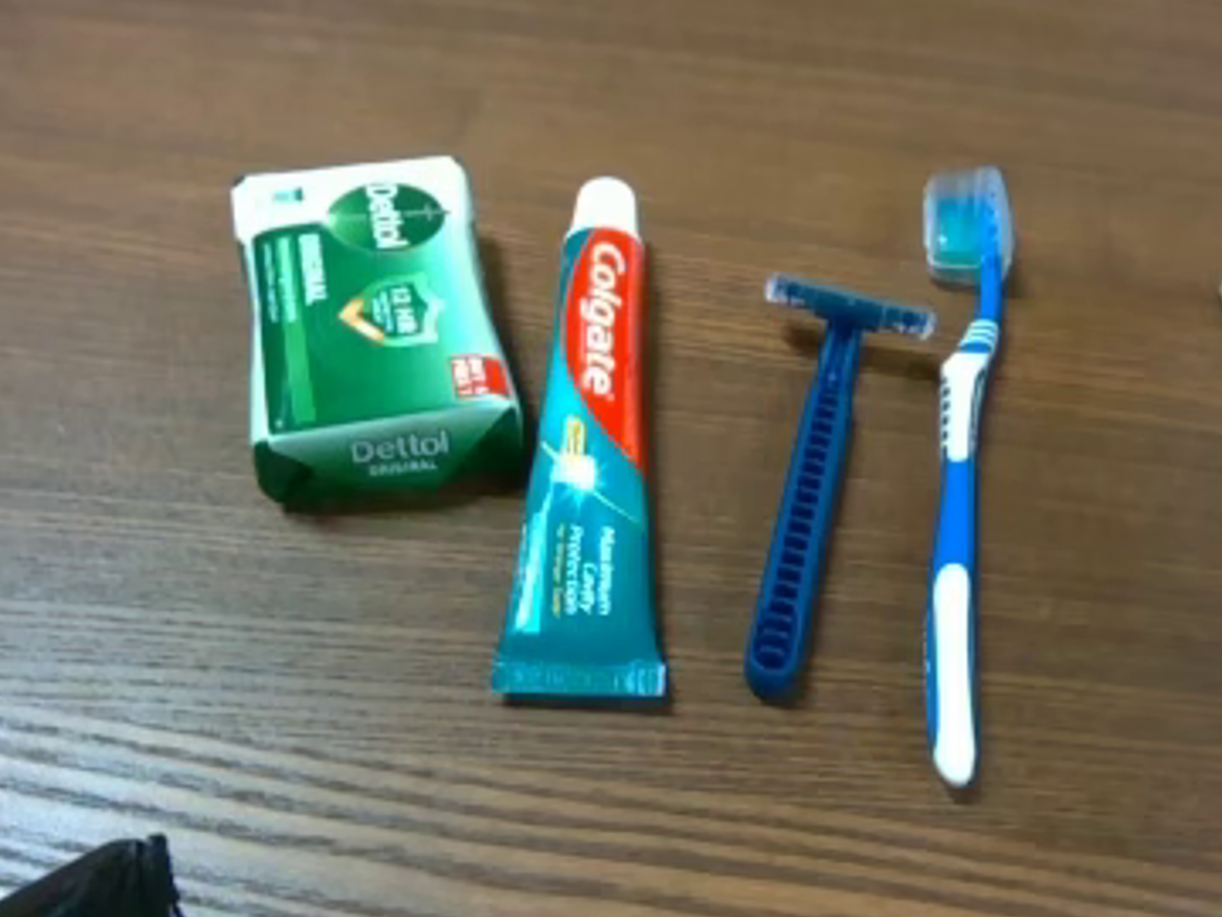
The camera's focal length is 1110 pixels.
Which is the more faraway one, the toothpaste tube at pixel 578,650 or the blue razor at pixel 857,314?
=> blue razor
Would the green soap box make it through a 2 cm-wide passage? Yes or no?
=> No
how far away is the green soap box from the camera in this shot
(Unit: cm) Number only.
=> 23.5
How far apart are the blue razor at pixel 857,314 and the green soap box at pixel 381,382 in real space, point to point in cm? Number only.
=> 12.0
Using depth, how far is the blue toothbrush at pixel 962,202 from the toothpaste tube at pixel 578,650 in cm? Number only.
=> 18.3
